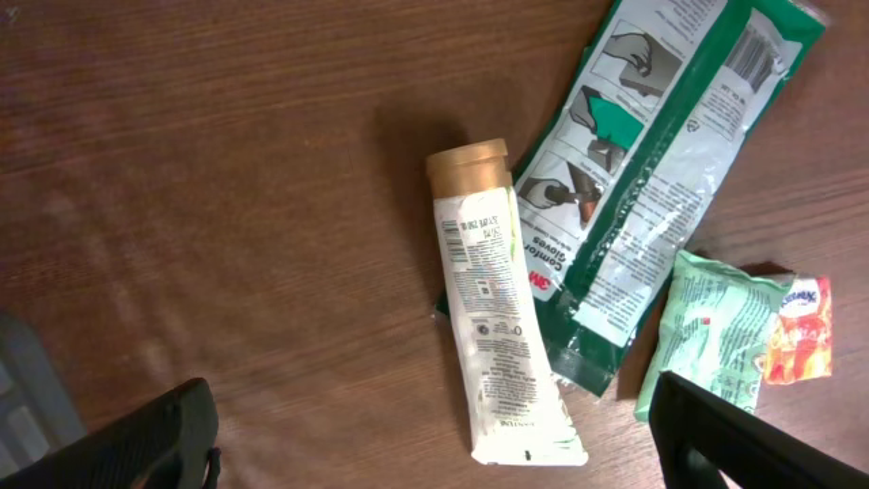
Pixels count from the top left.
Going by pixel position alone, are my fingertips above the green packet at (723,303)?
no
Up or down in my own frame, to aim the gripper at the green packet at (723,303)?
down
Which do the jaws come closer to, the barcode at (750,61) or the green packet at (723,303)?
the green packet
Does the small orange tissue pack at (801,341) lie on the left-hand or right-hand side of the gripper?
right
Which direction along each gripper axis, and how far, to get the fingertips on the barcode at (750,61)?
right by 0.212 metres, then up by 0.054 metres, then forward by 0.249 metres
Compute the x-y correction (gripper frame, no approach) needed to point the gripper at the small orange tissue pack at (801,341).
right by 0.264 metres, then down by 0.128 metres
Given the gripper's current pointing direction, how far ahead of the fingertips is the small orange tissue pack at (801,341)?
0.181 metres
